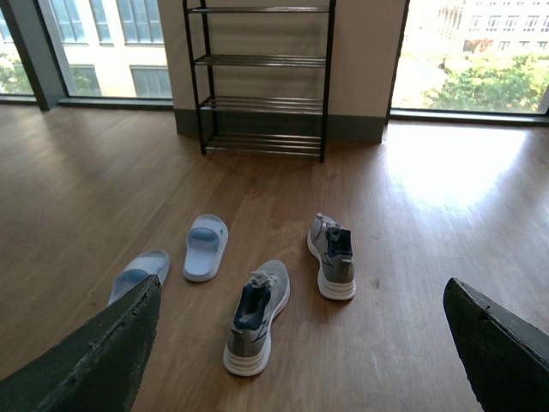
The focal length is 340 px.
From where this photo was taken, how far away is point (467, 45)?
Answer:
175.7 centimeters
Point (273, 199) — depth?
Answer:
116.1 centimeters
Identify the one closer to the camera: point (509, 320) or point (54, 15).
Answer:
Point (509, 320)
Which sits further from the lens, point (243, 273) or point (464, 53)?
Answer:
Point (464, 53)
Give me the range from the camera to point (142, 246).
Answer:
94.4 centimeters
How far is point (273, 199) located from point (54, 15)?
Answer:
192.4 centimeters
